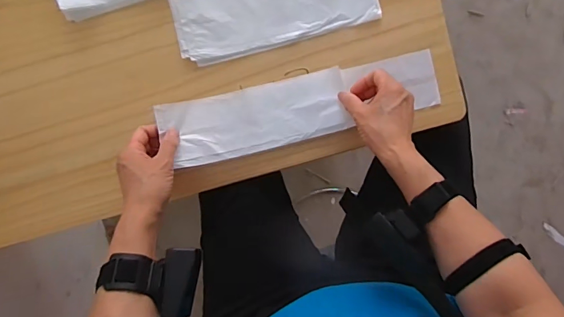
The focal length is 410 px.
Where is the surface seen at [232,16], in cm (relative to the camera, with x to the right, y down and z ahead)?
(-6.3, -18.2, 52.9)

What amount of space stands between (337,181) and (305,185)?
0.275 feet

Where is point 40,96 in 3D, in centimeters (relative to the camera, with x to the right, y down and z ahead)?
(-30.9, -8.1, 55.1)

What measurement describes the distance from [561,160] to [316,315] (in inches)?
34.57

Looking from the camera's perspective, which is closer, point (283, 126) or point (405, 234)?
point (405, 234)

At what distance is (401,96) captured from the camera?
450mm

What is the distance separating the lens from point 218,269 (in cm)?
56.6

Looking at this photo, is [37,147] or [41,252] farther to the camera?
[41,252]

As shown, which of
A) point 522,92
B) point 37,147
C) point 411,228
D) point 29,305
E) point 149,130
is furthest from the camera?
point 522,92

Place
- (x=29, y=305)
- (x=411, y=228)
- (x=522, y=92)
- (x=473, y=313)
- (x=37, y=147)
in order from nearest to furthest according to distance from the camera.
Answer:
(x=473, y=313) < (x=411, y=228) < (x=37, y=147) < (x=29, y=305) < (x=522, y=92)

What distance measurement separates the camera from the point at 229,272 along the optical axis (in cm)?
55.7

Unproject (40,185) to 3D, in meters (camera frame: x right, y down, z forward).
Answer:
(-0.315, 0.036, 0.559)

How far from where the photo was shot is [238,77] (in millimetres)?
541

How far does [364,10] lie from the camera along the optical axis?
517mm

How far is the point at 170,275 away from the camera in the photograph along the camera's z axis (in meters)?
0.421

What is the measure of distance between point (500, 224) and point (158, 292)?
0.895m

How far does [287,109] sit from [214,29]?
0.457ft

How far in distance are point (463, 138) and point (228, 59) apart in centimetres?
35.6

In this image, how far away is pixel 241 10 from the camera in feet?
1.734

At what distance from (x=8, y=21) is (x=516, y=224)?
1.103 metres

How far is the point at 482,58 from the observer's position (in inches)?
38.27

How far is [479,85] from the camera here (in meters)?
0.982

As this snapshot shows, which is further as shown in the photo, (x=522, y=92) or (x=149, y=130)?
(x=522, y=92)
